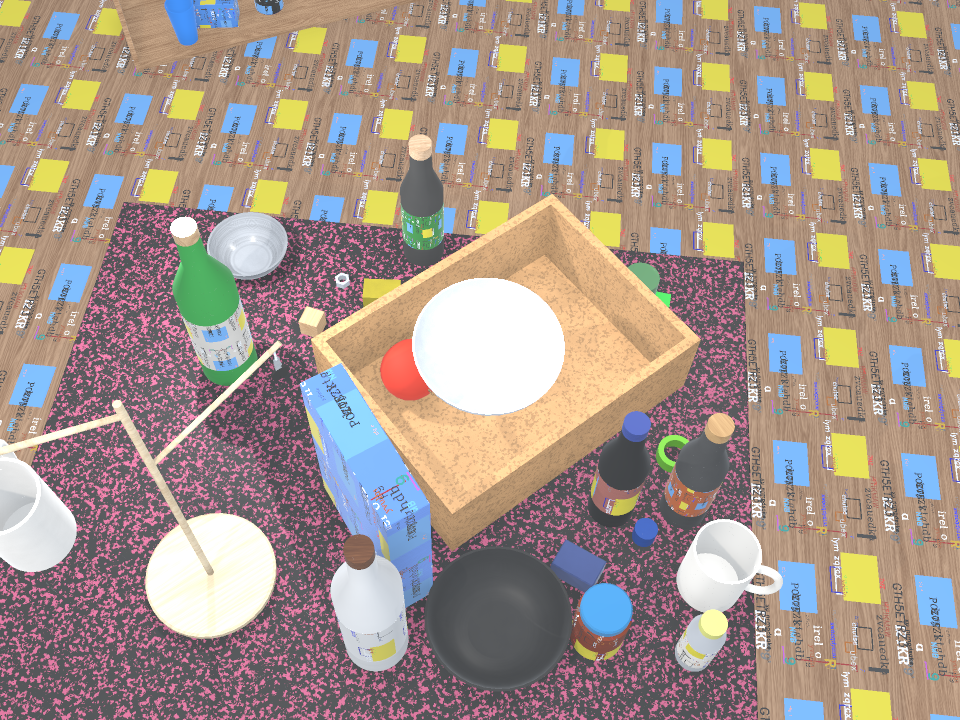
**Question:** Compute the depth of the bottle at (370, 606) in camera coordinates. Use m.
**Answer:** 1.10

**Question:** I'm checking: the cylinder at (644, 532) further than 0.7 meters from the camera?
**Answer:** yes

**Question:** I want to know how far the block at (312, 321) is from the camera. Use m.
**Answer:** 1.48

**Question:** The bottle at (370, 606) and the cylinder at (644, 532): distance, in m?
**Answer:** 0.40

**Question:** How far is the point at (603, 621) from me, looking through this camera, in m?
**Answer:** 1.20

